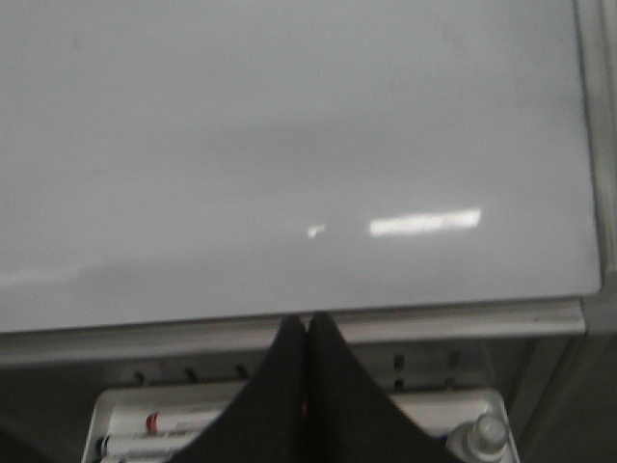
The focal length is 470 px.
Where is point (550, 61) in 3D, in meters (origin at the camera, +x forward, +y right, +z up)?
(0.229, 0.117, 0.076)

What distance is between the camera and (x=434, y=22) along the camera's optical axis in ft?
0.742

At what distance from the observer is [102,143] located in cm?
24.1

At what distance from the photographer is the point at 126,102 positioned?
0.238 metres

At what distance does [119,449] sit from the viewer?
1.184ft

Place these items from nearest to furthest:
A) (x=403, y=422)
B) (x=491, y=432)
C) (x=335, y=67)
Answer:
(x=403, y=422), (x=335, y=67), (x=491, y=432)

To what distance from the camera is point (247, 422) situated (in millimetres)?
66

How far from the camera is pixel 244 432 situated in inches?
2.50

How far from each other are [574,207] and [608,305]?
0.050 meters

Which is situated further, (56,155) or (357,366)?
(56,155)

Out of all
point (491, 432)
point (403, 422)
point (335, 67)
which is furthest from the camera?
point (491, 432)

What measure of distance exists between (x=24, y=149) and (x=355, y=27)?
0.576ft

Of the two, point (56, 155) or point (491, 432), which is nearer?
point (56, 155)

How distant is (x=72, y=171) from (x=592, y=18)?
26.4 centimetres

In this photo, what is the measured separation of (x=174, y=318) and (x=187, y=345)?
0.016m

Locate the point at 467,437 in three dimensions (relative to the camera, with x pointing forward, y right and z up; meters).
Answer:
(0.296, 0.100, -0.134)

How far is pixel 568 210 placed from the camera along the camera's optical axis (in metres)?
0.233

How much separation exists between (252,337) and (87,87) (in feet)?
0.495

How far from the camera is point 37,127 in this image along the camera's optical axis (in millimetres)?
241

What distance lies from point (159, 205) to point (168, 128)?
40 millimetres

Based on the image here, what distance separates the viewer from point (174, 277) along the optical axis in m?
0.248

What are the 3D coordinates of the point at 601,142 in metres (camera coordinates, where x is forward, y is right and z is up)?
(0.228, 0.141, 0.037)

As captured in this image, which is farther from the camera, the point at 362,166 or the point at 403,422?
the point at 362,166
